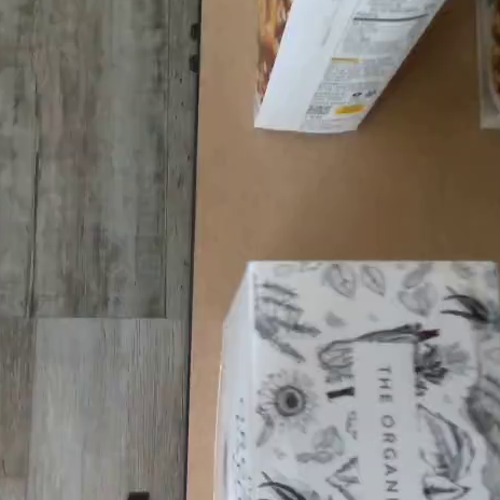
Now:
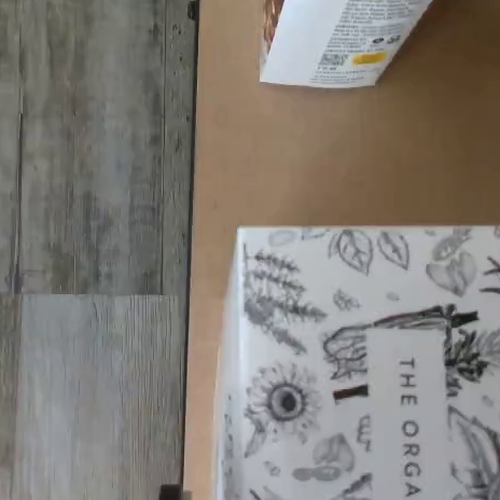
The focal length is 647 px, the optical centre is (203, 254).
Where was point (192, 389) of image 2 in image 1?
[194, 403]
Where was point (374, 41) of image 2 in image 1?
[353, 95]
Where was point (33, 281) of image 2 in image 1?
[47, 306]
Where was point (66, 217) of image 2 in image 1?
[77, 247]
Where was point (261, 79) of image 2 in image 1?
[255, 125]
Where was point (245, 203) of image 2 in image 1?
[241, 235]
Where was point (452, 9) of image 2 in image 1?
[424, 63]
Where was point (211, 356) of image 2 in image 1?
[212, 372]
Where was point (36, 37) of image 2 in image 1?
[50, 84]
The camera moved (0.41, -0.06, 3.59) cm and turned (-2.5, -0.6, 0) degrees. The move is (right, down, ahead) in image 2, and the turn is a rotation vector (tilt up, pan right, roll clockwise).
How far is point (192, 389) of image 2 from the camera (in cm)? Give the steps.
Match in image 1: (194, 403)
Lens distortion: small
Corrected for the turn = (194, 403) rotated by (2.5, 0.6, 0) degrees = (201, 374)
Shift in y = 374 - 389 = -15 px
Pixels from centre = 374 - 254 = 120 px
Depth = (focal length * move down - pixels from centre * move ahead) / shift = (647 * (-0.06) - 120 * 3.59) / (-15) = (-38.82 - 430.8) / (-15) = -469.62 / (-15) = 31.3 cm
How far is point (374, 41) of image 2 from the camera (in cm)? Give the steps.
Match in image 1: (353, 95)
Lens distortion: small
Corrected for the turn = (353, 95) rotated by (2.5, 0.6, 0) degrees = (362, 64)
Shift in y = 64 - 41 = 23 px
Pixels from centre = 64 - 254 = -190 px
Depth = (focal length * move down - pixels from centre * move ahead) / shift = (647 * (-0.06) - (-190) * 3.59) / 23 = (-38.82 - (-682.1)) / 23 = 643.28 / 23 = 28.0 cm
